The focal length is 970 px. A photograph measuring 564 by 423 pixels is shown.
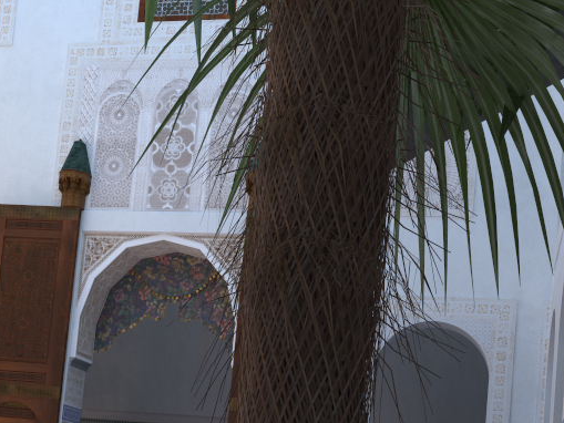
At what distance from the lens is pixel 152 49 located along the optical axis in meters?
6.48

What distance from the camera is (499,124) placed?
2.25m

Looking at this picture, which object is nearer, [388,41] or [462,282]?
[388,41]

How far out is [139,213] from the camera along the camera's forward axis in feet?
20.1

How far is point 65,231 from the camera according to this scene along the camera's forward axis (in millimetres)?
6134

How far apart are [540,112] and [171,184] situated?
222 cm

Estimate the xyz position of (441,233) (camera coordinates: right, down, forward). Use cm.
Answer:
(92, 13, 571)

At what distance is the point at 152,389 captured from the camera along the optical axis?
26.8 ft

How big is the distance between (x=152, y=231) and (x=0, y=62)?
163 cm

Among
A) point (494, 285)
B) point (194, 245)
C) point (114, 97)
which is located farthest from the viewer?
point (114, 97)

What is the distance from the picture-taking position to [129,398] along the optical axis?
8200 mm

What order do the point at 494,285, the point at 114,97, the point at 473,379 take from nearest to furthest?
the point at 494,285 → the point at 114,97 → the point at 473,379

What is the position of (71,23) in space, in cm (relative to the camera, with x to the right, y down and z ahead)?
(-137, -118, 667)

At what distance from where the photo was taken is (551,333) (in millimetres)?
5214

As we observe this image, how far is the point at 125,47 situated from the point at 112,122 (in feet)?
1.63

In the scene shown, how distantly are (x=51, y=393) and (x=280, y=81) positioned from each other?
5.10m

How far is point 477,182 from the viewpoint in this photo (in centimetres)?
576

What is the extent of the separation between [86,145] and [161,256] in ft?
2.73

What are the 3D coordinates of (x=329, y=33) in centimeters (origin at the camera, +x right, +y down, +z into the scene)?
(5, -18, 107)

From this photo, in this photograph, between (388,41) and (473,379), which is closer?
(388,41)

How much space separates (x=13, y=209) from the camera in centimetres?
622

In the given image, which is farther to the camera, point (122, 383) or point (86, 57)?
point (122, 383)

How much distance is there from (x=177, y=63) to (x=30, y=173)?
1169 mm
